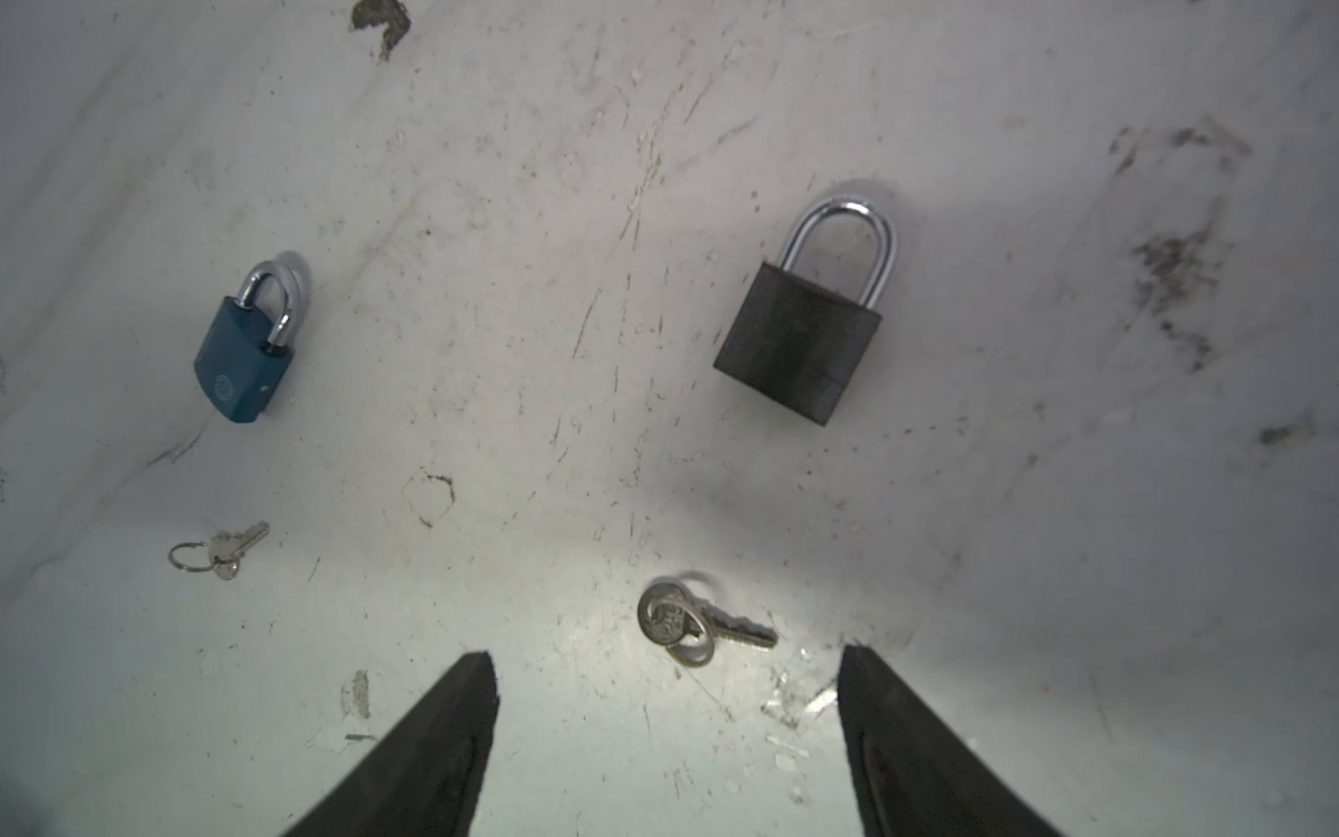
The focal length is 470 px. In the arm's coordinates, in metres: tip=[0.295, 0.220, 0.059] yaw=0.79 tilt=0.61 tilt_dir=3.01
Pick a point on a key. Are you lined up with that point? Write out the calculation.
Key: pixel (670, 619)
Spot straight below the gripper: (716, 593)
Error right in the picture ~ -0.013 m
Error up in the picture ~ -0.007 m
Picture right, in the arm's axes = (cos(yaw), sin(yaw)) = (cos(0.79), sin(0.79)) = (0.704, 0.710)
Picture up, in the arm's axes = (-sin(yaw), cos(yaw)) = (-0.710, 0.704)
Move = error right * picture right + error up * picture up = -0.013 * (0.704, 0.710) + (-0.007) * (-0.710, 0.704) = (-0.004, -0.014) m
Goal = tip + move = (0.295, 0.220) + (-0.004, -0.014) = (0.291, 0.206) m
Distance to move = sqrt((-0.004)**2 + (-0.014)**2) = 0.015 m
Lined up (within 0.02 m)? 0.015 < 0.02, so yes
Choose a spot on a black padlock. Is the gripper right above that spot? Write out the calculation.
Black padlock: pixel (797, 347)
Spot straight below the gripper: (716, 593)
Error right in the picture ~ 0.024 m
Error up in the picture ~ 0.064 m
Picture right, in the arm's axes = (cos(yaw), sin(yaw)) = (cos(0.79), sin(0.79)) = (0.704, 0.710)
Picture up, in the arm's axes = (-sin(yaw), cos(yaw)) = (-0.710, 0.704)
Move = error right * picture right + error up * picture up = 0.024 * (0.704, 0.710) + 0.064 * (-0.710, 0.704) = (-0.029, 0.062) m
Goal = tip + move = (0.295, 0.220) + (-0.029, 0.062) = (0.266, 0.282) m
Distance to move = sqrt((-0.029)**2 + 0.062**2) = 0.068 m
Lined up (within 0.02 m)? 0.068 >= 0.02, so no
